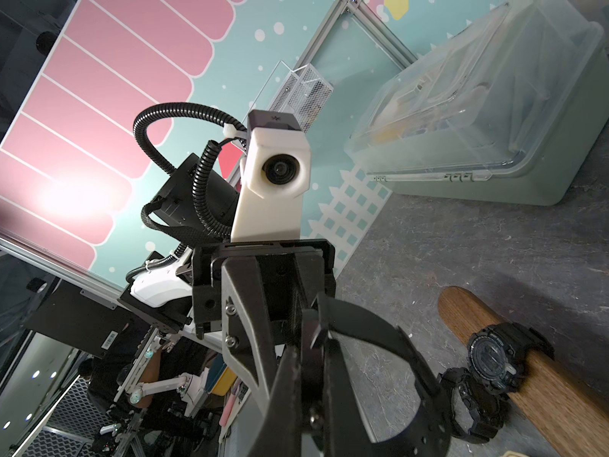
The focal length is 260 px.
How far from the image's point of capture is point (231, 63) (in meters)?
0.689

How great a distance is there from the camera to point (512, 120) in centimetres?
32.3

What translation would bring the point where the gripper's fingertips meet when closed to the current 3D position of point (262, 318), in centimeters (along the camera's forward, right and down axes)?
(4.3, -2.4, -0.3)

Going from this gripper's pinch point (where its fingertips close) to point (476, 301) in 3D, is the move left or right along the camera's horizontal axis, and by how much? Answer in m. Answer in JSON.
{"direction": "right", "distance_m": 0.208}

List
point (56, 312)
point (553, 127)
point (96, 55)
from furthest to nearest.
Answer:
point (56, 312) > point (96, 55) > point (553, 127)

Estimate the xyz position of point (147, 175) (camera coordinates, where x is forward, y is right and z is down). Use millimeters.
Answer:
(713, -439, -139)

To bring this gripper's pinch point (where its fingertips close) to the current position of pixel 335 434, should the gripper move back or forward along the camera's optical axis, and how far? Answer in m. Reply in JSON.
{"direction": "back", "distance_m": 0.033}

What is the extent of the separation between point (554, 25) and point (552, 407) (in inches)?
15.70

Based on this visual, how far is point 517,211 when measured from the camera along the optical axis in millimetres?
413

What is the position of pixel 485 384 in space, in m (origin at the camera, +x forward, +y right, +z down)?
(0.257, 0.180, 0.144)

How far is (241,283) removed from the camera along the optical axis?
15.1cm

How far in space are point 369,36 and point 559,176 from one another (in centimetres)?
62.2

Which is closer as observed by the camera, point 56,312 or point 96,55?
point 96,55

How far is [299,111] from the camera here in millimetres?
601

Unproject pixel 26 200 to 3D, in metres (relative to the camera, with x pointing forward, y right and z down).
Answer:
(0.675, -0.733, -0.069)

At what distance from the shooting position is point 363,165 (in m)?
0.675

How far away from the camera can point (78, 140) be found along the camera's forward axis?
668 millimetres

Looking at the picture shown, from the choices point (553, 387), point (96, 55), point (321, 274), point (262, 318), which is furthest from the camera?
point (96, 55)

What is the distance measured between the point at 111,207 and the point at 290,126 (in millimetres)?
772

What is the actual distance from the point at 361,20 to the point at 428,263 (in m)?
0.653

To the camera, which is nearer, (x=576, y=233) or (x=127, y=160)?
(x=576, y=233)

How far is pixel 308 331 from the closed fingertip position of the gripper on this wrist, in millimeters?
14

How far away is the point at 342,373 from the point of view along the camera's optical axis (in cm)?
8.4

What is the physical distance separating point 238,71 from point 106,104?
35.0 cm

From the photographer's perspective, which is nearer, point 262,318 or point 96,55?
point 262,318

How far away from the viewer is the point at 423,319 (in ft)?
1.521

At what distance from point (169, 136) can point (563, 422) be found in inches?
33.56
